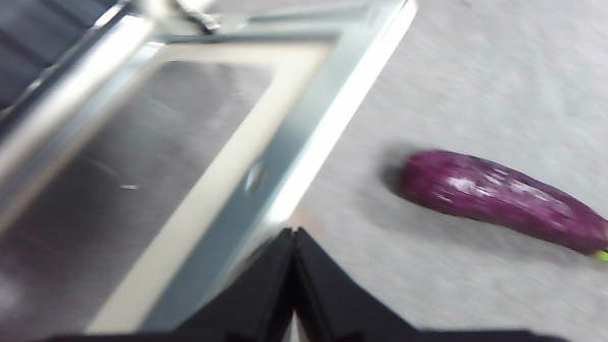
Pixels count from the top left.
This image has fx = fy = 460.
the eggplant near x=451, y=183 left-right relation to gripper	right
